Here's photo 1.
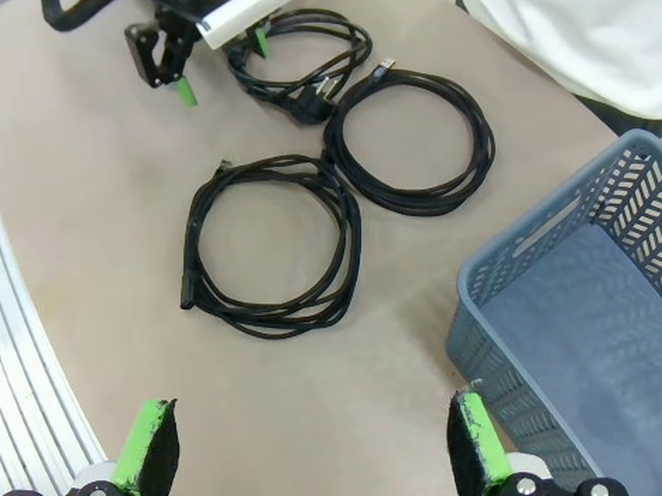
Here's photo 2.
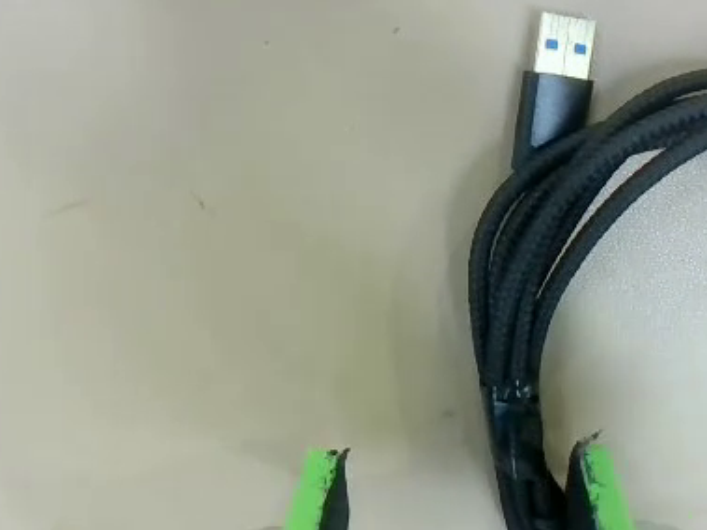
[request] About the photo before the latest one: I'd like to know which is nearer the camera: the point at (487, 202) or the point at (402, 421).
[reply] the point at (402, 421)
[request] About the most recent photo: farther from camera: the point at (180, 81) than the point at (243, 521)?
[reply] no
